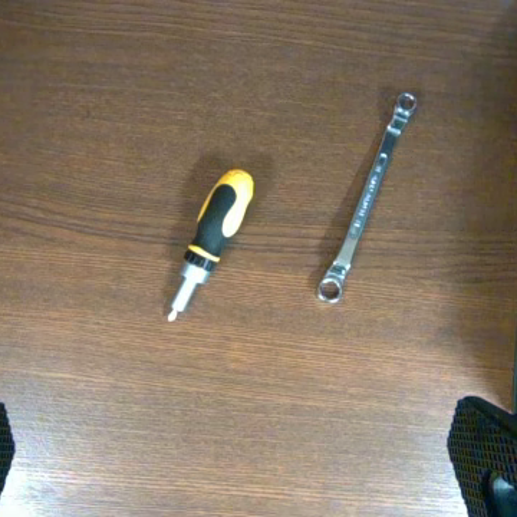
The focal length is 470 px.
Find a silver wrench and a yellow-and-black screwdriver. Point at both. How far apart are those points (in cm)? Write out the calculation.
Silver wrench: pixel (329, 292), depth ≈ 34.9 cm
Yellow-and-black screwdriver: pixel (227, 200), depth ≈ 32.5 cm
Offset across the image ≈ 10.0 cm
Depth offset = 34.9 - 32.5 = 2.4 cm
Total distance = √(offset across the image² + depth offset²) = √(10.0² + 2.4²) = 10.3 cm
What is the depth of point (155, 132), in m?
0.360
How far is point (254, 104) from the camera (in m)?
0.360
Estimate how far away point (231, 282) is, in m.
0.351
